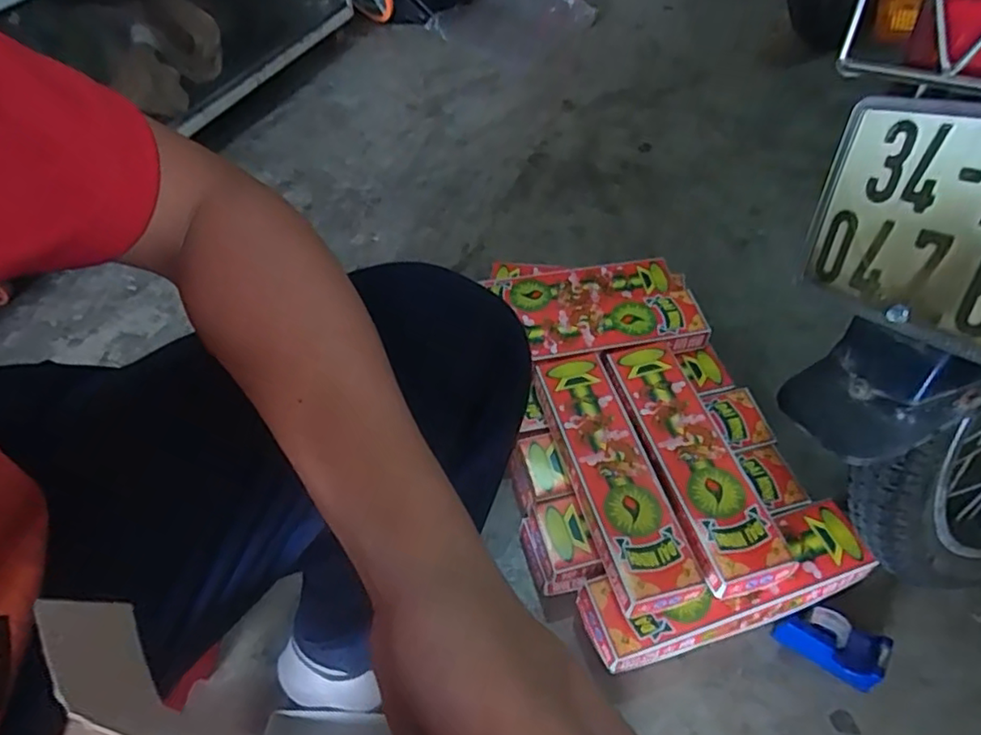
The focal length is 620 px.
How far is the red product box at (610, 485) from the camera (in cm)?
70.9
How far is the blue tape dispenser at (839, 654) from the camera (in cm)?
66.8
